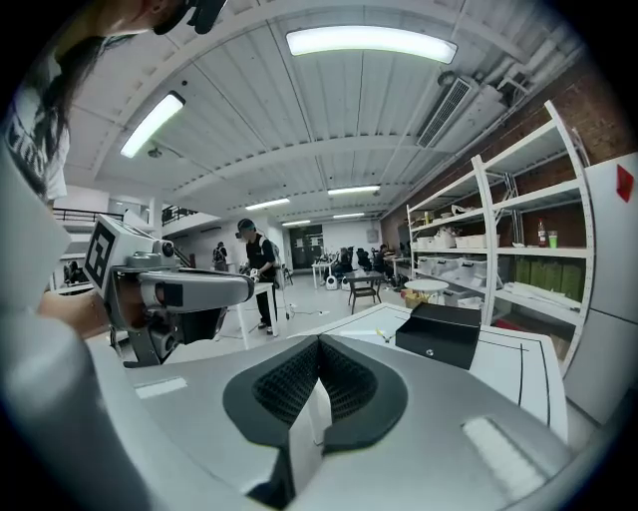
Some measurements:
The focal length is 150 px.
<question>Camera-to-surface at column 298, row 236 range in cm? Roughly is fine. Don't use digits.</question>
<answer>five hundred eighty-three centimetres</answer>
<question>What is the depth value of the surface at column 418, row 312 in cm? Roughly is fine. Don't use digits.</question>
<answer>fifty-one centimetres</answer>
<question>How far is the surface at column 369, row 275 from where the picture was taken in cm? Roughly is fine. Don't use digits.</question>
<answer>two hundred forty-six centimetres</answer>
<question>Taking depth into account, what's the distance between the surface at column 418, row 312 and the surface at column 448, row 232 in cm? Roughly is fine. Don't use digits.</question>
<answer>two hundred twenty centimetres</answer>
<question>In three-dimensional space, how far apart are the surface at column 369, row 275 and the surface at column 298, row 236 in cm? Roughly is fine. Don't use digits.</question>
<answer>three hundred ninety-three centimetres</answer>
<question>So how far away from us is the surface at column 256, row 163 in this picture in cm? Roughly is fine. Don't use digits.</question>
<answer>two hundred thirty centimetres</answer>
